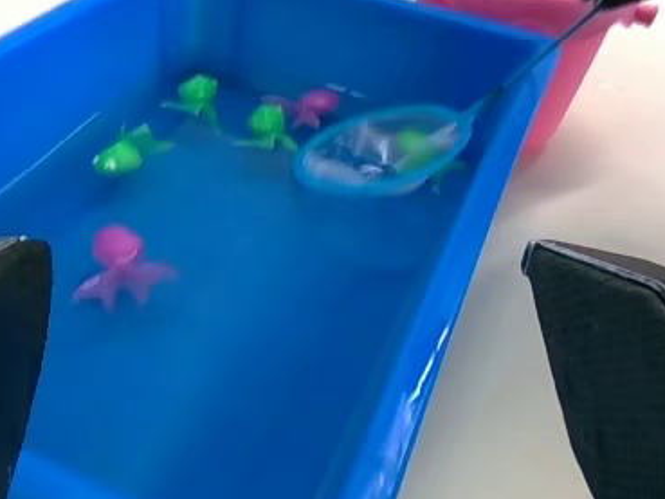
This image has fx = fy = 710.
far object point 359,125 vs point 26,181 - point 359,125
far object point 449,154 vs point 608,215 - point 608,215
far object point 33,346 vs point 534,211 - point 534,211
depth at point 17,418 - 7.8 cm
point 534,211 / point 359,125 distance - 9.5 cm
